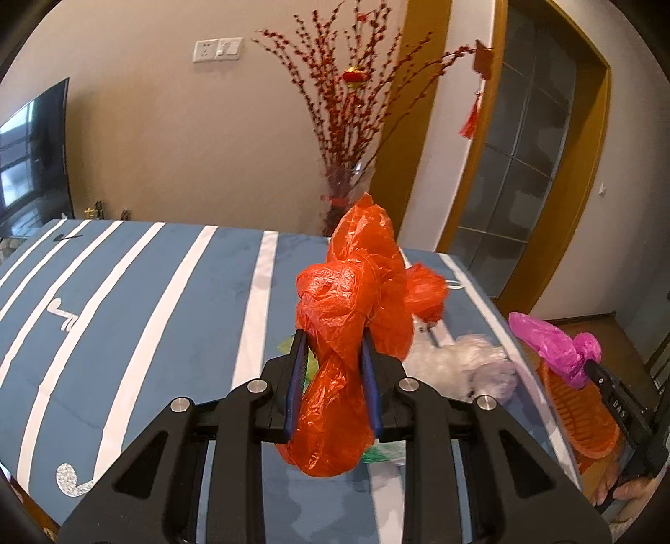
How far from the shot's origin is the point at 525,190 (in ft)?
4.056

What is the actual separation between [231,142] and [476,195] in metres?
1.253

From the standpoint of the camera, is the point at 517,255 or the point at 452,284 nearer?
the point at 452,284

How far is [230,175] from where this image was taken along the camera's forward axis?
82.2 centimetres

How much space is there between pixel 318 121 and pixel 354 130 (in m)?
0.082

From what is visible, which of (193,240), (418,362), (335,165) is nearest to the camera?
(418,362)

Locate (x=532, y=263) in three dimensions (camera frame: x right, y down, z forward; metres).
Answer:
(1.366, -0.060, 1.400)

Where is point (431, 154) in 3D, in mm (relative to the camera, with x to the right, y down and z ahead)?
(353, -431, 830)

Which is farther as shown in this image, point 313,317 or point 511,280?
point 511,280

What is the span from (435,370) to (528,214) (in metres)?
1.723

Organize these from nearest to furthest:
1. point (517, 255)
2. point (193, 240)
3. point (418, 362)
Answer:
point (418, 362) < point (193, 240) < point (517, 255)

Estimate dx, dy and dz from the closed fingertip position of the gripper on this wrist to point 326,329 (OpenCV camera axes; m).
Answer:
(-0.003, -0.011, -0.026)

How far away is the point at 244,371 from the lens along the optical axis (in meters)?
0.249

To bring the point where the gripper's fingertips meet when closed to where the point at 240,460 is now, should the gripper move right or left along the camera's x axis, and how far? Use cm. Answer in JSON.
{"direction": "left", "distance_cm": 2.2}

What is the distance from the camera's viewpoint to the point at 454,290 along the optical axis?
457 mm

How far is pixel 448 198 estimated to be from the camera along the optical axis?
934 millimetres

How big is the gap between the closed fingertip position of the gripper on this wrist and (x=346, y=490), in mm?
157

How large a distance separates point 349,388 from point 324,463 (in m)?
0.035

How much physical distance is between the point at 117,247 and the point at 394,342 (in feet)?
1.714

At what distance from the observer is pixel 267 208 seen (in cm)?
91.2

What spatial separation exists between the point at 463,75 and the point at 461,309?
0.846 m

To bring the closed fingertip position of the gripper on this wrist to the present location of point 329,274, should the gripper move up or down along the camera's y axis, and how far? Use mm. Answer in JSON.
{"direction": "up", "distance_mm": 34}

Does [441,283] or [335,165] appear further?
[335,165]

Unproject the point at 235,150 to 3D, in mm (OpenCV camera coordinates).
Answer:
(-343, -420, 771)

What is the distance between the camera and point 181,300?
1.018ft

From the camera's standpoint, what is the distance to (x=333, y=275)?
121mm

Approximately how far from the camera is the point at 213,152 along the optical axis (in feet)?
2.505
